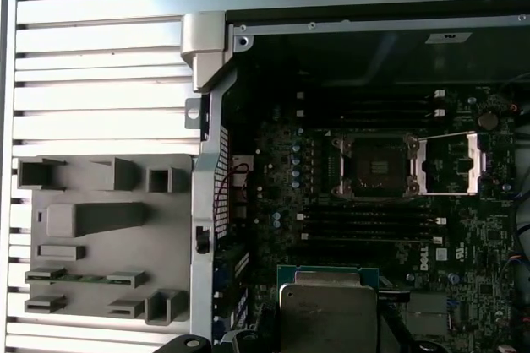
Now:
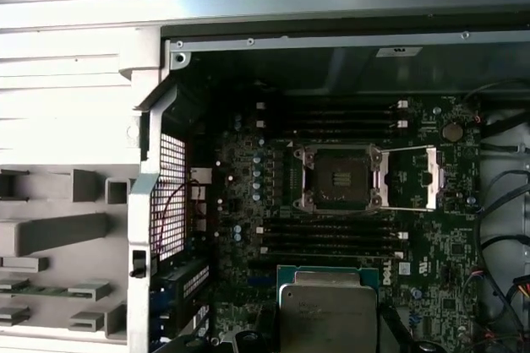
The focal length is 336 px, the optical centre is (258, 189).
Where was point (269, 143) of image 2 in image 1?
[307, 133]
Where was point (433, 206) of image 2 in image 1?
[474, 190]
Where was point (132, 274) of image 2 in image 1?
[196, 249]
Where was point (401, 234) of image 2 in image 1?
[439, 219]
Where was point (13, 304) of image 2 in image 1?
[49, 292]
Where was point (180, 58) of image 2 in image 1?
[243, 41]
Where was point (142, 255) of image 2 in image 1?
[204, 232]
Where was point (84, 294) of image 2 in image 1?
[122, 281]
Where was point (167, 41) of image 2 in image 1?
[231, 25]
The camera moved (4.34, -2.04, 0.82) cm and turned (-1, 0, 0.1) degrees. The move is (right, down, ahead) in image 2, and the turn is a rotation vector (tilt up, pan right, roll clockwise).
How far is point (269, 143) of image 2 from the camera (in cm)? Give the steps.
Same point in image 1: (307, 133)
Lens distortion: small
Corrected for the turn = (307, 133) rotated by (1, 0, -0.1) degrees = (307, 127)
Disparity in x = 307 - 269 = 38 px
Pixels from centre = 307 - 258 = 49 px
Depth = (focal length · move right - pixels from centre · move ahead) / disparity = (336 · 4.34 - 49 · 0.82) / 38 = (1458.24 - 40.18) / 38 = 1418.06 / 38 = 37.3 cm
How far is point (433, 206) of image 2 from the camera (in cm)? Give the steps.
Same point in image 1: (474, 190)
Lens distortion: small
Corrected for the turn = (474, 190) rotated by (1, 0, -0.1) degrees = (474, 184)
Disparity in x = 474 - 433 = 41 px
Pixels from centre = 474 - 258 = 216 px
Depth = (focal length · move right - pixels from centre · move ahead) / disparity = (336 · 4.34 - 216 · 0.82) / 41 = (1458.24 - 177.12) / 41 = 1281.12 / 41 = 31.2 cm
